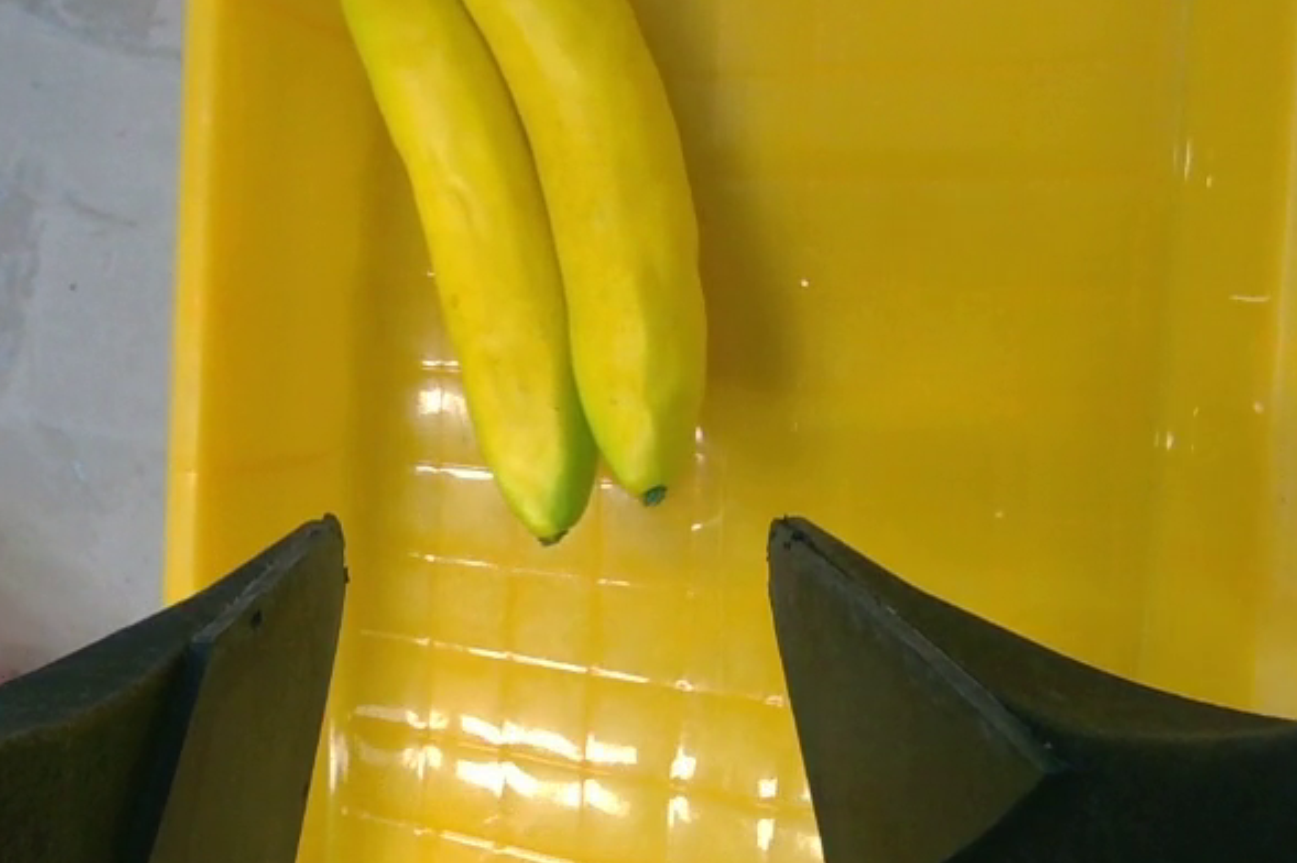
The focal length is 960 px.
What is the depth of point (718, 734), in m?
0.26
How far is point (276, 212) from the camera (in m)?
0.25
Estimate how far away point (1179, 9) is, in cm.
21.5
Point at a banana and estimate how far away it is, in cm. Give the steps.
Pixel: (437, 84)
Endpoints: (412, 191), (527, 152)
Apparent span = √((527 - 412)² + (191 - 152)²) = 121 px
True span ≈ 3.2 cm
Distance from the camera = focal length · true span / apparent span = 960 · 3.2 / 121 = 25.4 cm
